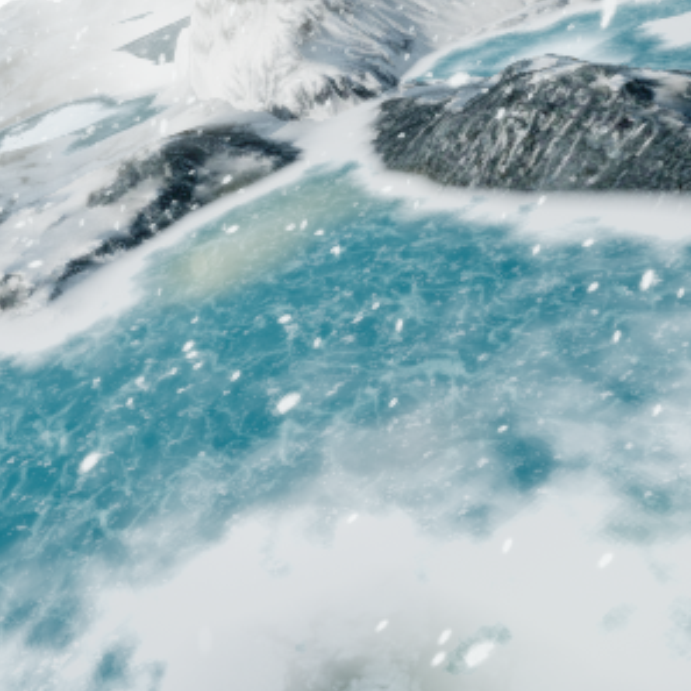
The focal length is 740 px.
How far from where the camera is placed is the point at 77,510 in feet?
23.2

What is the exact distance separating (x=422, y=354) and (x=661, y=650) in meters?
3.71

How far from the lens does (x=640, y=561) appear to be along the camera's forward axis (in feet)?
16.1

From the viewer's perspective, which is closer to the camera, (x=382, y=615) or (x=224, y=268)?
(x=382, y=615)

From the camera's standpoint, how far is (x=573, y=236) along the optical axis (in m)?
8.37

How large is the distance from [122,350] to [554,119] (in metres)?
6.20

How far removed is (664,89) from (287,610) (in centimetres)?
769

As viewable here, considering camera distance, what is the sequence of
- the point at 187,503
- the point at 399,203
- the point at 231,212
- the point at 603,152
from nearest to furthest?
the point at 187,503, the point at 603,152, the point at 399,203, the point at 231,212

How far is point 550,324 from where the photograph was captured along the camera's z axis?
24.0 ft

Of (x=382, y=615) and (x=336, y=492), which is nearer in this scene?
(x=382, y=615)

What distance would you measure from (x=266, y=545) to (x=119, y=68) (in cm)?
2642

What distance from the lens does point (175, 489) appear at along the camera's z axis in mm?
6895

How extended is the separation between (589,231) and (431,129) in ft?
11.8

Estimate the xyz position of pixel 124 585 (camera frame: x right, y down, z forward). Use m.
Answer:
(-1.81, 1.95, 5.98)

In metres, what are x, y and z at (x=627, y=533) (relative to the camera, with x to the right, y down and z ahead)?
(1.87, 1.26, 5.10)

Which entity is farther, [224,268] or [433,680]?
[224,268]

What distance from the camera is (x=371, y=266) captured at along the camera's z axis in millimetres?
9413

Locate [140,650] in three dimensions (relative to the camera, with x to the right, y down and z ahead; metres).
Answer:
(-1.49, 2.21, 5.32)

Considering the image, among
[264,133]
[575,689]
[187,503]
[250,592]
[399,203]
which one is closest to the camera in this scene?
[575,689]

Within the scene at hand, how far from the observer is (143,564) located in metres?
6.12

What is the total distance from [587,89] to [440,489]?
6.12 meters

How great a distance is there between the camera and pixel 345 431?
688 centimetres

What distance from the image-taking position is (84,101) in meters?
26.3
